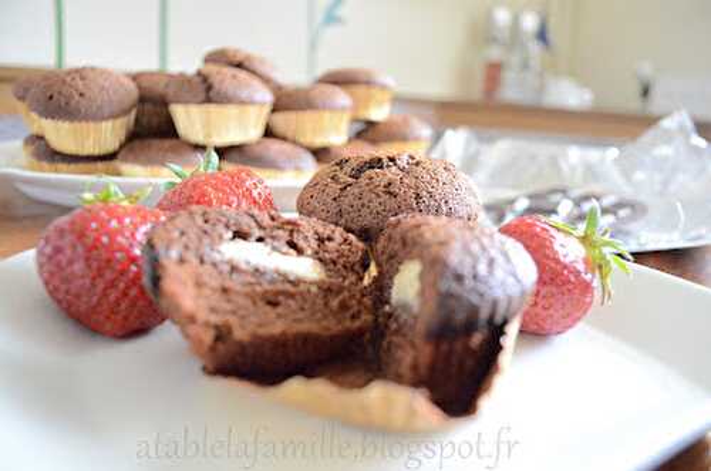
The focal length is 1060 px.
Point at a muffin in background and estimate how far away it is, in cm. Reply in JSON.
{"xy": [387, 192], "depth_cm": 35.1}
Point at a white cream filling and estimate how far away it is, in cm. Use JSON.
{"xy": [272, 259], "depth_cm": 30.2}
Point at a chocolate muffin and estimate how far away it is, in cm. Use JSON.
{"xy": [260, 288], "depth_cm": 29.2}
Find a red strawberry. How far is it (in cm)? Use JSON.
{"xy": [100, 263], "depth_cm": 30.6}
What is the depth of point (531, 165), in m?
0.740
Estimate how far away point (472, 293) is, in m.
0.265
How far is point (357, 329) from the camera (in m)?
0.297
